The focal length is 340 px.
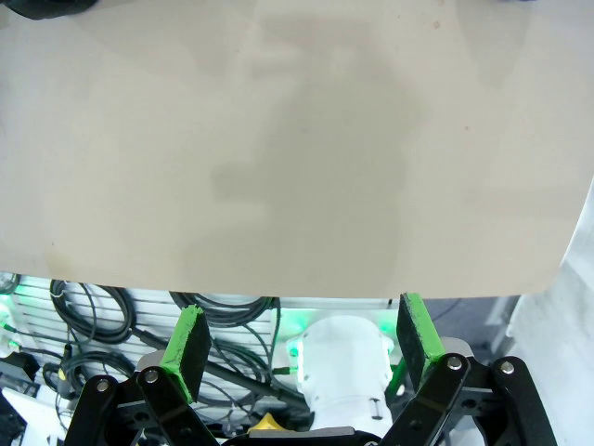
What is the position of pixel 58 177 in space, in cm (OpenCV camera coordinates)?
(-23.5, -5.3, 27.0)

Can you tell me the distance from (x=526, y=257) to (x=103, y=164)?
44.2 centimetres

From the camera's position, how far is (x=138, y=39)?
214mm

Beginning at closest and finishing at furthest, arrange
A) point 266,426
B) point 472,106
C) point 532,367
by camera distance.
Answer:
point 472,106
point 266,426
point 532,367

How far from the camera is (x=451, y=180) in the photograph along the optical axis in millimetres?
275

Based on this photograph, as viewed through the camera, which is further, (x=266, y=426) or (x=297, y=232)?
(x=266, y=426)

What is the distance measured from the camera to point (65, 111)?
238mm

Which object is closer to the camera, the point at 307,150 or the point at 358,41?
the point at 358,41

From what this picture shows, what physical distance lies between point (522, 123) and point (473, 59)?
0.076 metres

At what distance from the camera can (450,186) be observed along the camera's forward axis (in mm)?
278

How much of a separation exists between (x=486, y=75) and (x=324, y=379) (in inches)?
16.79

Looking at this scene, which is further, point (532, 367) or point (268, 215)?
point (532, 367)

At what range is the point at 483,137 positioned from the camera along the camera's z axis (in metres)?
0.255

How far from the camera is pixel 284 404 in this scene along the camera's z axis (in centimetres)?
66.6

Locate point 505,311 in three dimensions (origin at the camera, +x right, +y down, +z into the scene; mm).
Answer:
(1151, 444, 1603)

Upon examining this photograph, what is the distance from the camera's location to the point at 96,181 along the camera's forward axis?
0.898 feet

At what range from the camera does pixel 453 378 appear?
0.082 m

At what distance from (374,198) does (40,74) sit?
1.074 feet

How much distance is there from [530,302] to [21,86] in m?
1.903

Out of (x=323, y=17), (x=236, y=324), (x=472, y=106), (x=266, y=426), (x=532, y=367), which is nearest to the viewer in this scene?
(x=323, y=17)

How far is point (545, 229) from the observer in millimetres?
299

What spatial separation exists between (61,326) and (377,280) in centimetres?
65.1

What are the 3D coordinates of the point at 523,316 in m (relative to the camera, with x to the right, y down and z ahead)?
(1.158, 0.434, 1.430)
